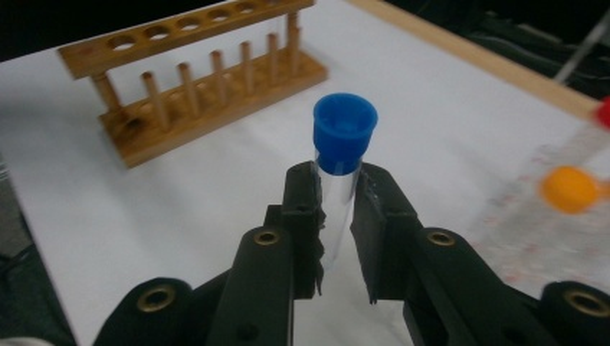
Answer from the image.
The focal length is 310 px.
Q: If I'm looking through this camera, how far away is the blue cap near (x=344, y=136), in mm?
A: 64mm
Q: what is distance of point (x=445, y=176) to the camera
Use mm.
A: 295mm
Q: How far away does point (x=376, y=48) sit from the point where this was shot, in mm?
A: 435mm
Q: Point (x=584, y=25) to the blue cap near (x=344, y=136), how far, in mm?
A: 2322mm
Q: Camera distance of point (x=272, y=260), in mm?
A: 64mm
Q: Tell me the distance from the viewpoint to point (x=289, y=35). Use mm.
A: 352mm
